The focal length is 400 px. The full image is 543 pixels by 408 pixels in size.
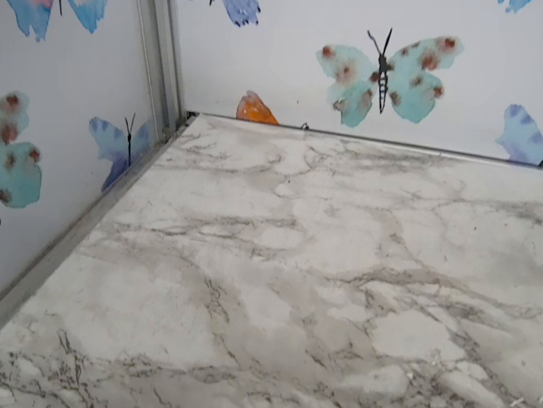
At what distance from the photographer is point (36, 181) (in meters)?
0.37

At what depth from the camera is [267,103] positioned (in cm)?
51.9

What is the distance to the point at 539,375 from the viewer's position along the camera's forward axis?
254 millimetres

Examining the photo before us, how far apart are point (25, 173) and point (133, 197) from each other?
0.314ft

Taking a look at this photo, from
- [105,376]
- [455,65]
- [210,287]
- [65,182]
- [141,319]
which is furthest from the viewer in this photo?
[455,65]

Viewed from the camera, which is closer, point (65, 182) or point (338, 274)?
point (338, 274)

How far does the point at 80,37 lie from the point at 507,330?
42.7 cm

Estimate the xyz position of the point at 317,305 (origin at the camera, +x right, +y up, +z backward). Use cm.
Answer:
(3.2, -6.8, -28.7)

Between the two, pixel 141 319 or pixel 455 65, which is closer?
pixel 141 319

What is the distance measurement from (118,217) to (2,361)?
140 mm

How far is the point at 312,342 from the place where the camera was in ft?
0.86

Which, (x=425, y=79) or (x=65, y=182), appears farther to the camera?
(x=425, y=79)

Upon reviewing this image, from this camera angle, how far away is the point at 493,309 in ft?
0.96

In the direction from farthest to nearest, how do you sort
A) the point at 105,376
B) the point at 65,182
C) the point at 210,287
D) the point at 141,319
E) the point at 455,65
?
1. the point at 455,65
2. the point at 65,182
3. the point at 210,287
4. the point at 141,319
5. the point at 105,376

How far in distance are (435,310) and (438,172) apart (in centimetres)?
18.3

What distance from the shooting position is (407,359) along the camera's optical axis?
0.847 ft

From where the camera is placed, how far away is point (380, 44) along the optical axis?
45.2 cm

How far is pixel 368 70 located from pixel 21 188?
37.5 centimetres

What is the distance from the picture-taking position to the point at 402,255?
1.084 feet

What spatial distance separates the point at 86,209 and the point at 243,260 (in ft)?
0.70

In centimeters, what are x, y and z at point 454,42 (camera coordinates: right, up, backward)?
(18.7, 15.4, -43.3)

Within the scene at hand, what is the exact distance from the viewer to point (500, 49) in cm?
42.6

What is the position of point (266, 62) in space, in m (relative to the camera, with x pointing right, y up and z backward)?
(-0.008, 0.157, -0.493)
